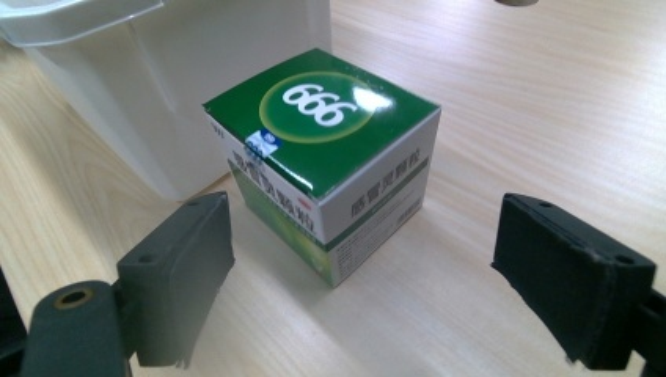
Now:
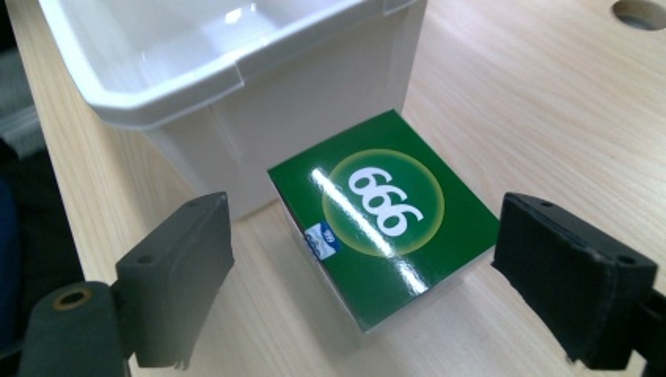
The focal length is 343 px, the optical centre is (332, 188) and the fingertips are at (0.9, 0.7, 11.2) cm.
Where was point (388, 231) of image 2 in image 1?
[327, 123]
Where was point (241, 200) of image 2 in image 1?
[186, 172]
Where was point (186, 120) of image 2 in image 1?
[106, 42]
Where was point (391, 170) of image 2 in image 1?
[322, 83]
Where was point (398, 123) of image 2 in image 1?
[322, 56]
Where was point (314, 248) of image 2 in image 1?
[257, 151]
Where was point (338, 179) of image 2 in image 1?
[272, 98]
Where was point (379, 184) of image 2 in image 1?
[312, 94]
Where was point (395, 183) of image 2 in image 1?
[327, 90]
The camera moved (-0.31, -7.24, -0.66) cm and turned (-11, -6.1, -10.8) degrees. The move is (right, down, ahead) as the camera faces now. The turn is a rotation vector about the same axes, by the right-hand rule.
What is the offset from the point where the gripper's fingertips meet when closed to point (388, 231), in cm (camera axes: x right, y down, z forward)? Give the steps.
Same point in image 1: (327, 123)
Lens distortion: small
Corrected for the turn = (327, 123) rotated by (11, 6.1, 10.8) degrees = (384, 55)
Shift in y = 55 - 231 = -176 px
Pixels from centre = 55 - 188 = -133 px
Depth = (focal length * move down - pixels from centre * move ahead) / shift = (343 * (-7.24) - (-133) * (-0.66)) / (-176) = (-2483.32 - 87.78) / (-176) = -2571.1 / (-176) = 14.6 cm
Right of the camera = (x - centre x) * depth / focal length = (388 - 332) * 14.6 / 343 = 2.4 cm
Down from the camera = (y - centre y) * depth / focal length = (231 - 188) * 14.6 / 343 = 1.8 cm
From the fingertips = (right, down, depth) - fingertips = (2.4, 1.8, 14.6) - (0.9, 0.7, 11.2) = (1.5, 1.1, 3.4) cm
Is that point where the fingertips would close? no
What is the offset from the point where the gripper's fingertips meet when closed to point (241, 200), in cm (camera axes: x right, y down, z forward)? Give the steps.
Same point in image 1: (186, 172)
Lens distortion: small
Corrected for the turn = (186, 172) rotated by (11, 6.1, 10.8) degrees = (235, 83)
Shift in y = 83 - 200 = -117 px
Pixels from centre = 83 - 188 = -105 px
Depth = (focal length * move down - pixels from centre * move ahead) / shift = (343 * (-7.24) - (-105) * (-0.66)) / (-117) = (-2483.32 - 69.3) / (-117) = -2552.62 / (-117) = 21.8 cm
Right of the camera = (x - centre x) * depth / focal length = (241 - 332) * 21.8 / 343 = -5.8 cm
Down from the camera = (y - centre y) * depth / focal length = (200 - 188) * 21.8 / 343 = 0.8 cm
From the fingertips = (right, down, depth) - fingertips = (-5.8, 0.8, 21.8) - (0.9, 0.7, 11.2) = (-6.7, 0.1, 10.6) cm
Is that point where the fingertips would close? no
